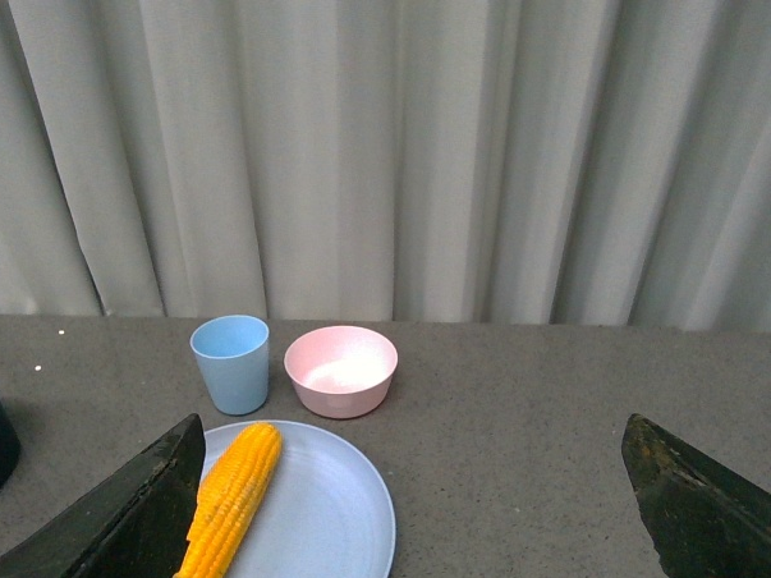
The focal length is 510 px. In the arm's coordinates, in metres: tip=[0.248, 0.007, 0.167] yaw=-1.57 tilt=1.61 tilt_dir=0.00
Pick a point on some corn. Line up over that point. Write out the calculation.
Corn: at (228, 510)
Going straight down, the gripper lands: below the picture
Gap right in the picture ≈ -0.113 m
Gap up in the picture ≈ 0.184 m
Picture right, in the arm's axes = (cos(yaw), sin(yaw)) = (cos(-1.57), sin(-1.57)) = (0.001, -1.000)
Picture up, in the arm's axes = (-sin(yaw), cos(yaw)) = (1.000, 0.001)
Move = gap right · picture right + gap up · picture up = -0.113 · (0.001, -1.000) + 0.184 · (1.000, 0.001) = (0.184, 0.113) m
Target = tip + move = (0.248, 0.007) + (0.184, 0.113) = (0.432, 0.120) m
Length of the move = √(0.184² + 0.113²) = 0.216 m
Lined up already (within 0.02 m)? 0.216 ≥ 0.02, so no
